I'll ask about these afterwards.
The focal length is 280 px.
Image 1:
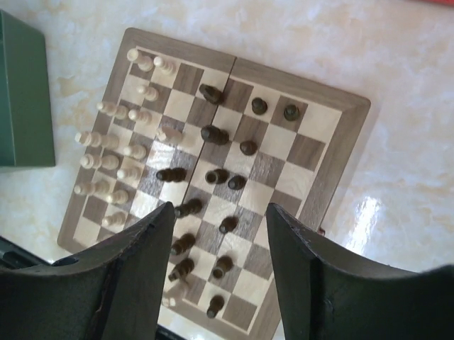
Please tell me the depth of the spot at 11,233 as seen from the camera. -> ~15.7 inches.
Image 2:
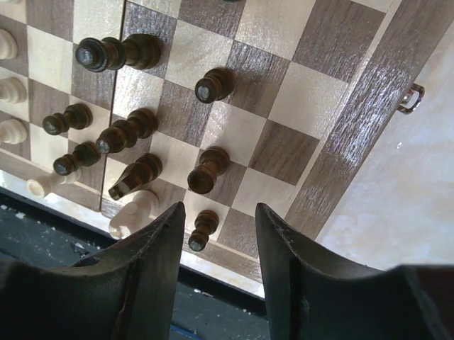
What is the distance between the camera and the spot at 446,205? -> ~6.7 inches.
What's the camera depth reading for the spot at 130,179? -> ~5.7 inches.
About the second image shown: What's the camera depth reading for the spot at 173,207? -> ~5.3 inches.
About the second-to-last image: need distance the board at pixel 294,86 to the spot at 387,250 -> ~7.6 inches.
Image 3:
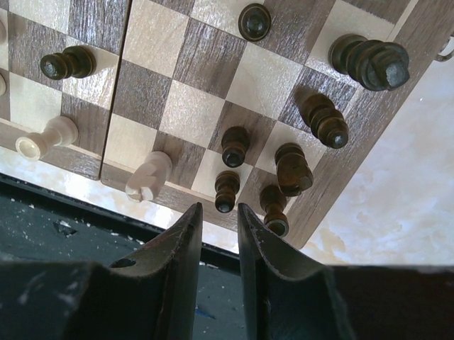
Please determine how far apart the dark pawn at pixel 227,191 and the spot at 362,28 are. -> ~4.1 inches.
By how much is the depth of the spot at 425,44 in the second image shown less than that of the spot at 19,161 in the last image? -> 3.6 inches.
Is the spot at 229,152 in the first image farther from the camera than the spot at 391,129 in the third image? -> Yes.
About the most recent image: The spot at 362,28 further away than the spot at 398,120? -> No.
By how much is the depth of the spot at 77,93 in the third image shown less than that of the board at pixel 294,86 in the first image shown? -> 4.9 inches.
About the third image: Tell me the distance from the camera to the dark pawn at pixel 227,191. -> ~6.1 inches.
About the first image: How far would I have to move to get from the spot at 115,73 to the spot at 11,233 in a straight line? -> ~11.2 inches.
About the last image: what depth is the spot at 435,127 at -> ~6.7 inches.
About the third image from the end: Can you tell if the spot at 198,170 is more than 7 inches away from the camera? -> Yes.
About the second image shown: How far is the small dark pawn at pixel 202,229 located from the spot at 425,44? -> ~5.7 inches.
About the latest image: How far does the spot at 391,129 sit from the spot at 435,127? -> ~1.0 inches.
